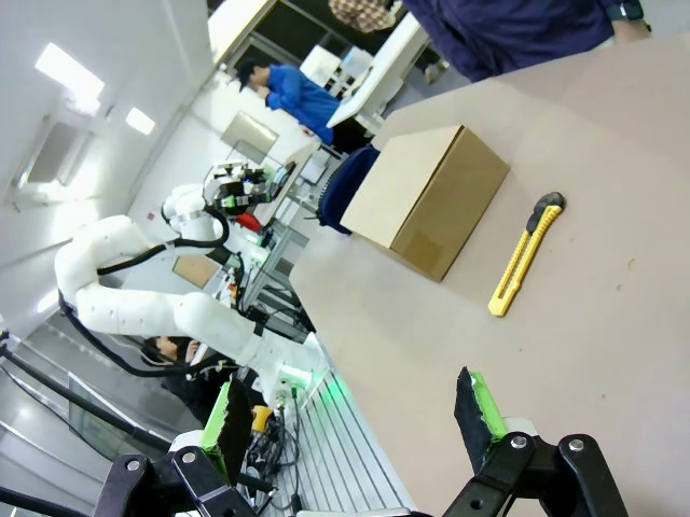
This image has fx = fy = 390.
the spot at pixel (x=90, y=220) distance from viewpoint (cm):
401.7
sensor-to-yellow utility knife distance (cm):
37.0
